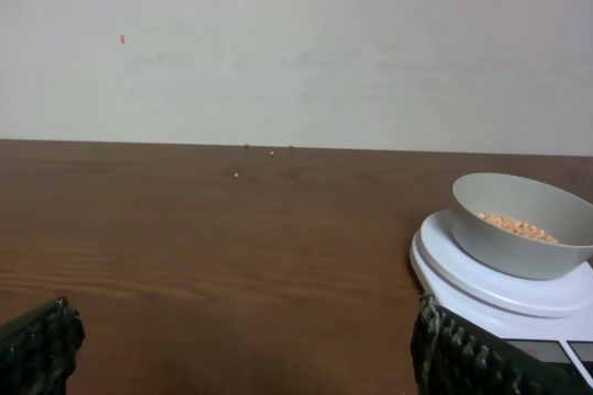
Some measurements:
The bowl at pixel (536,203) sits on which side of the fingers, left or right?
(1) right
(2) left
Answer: (1)
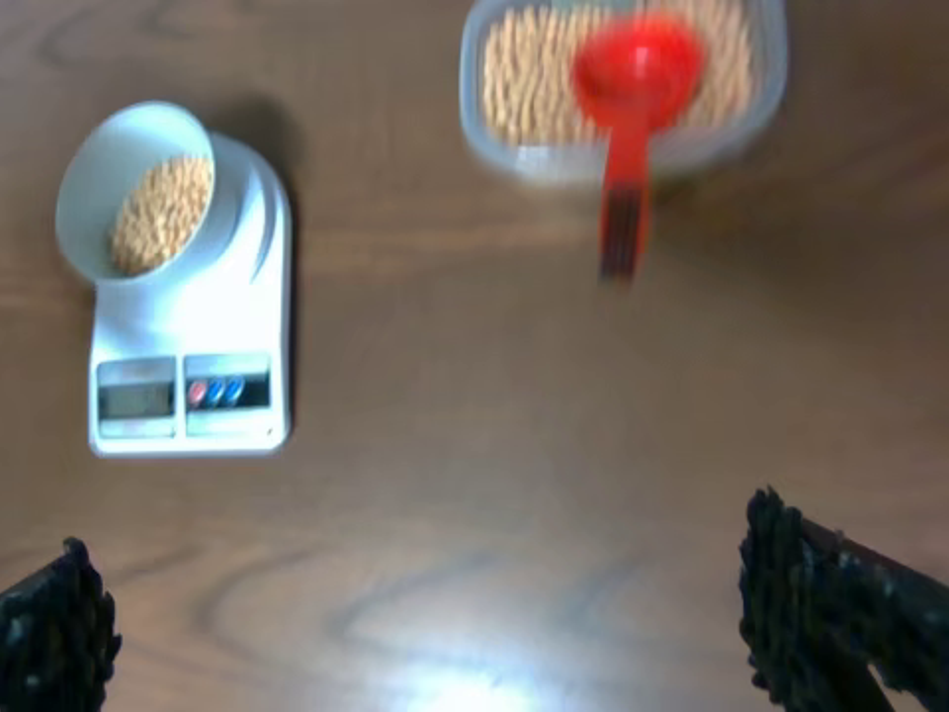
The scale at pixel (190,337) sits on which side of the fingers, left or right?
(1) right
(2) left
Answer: (2)
